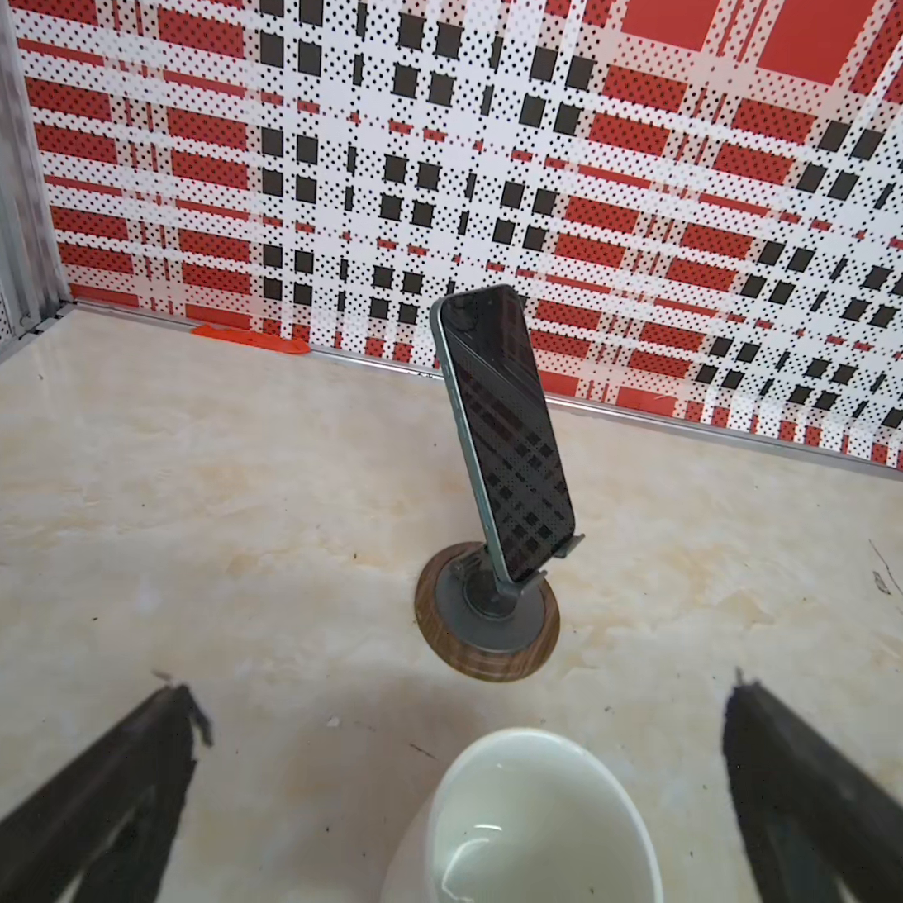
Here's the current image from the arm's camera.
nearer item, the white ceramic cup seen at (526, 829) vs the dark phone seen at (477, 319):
white ceramic cup
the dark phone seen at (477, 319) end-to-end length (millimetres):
147
